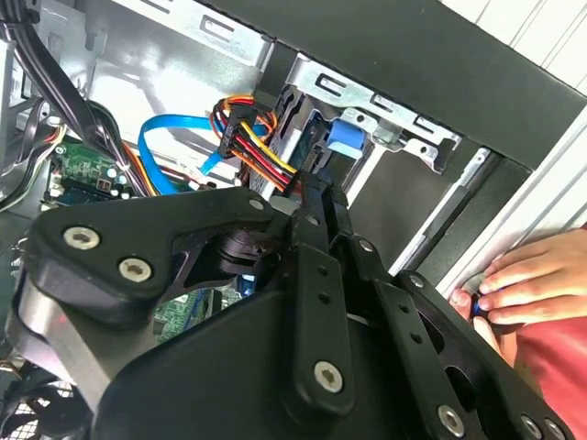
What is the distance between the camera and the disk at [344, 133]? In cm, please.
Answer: 16.6 centimeters
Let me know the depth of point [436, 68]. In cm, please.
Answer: 14.0 centimeters
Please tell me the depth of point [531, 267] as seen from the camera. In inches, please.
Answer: 15.4 inches
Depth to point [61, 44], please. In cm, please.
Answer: 22.0 centimeters
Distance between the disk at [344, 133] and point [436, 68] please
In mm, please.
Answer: 46 millimeters
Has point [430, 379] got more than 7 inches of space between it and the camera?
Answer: no
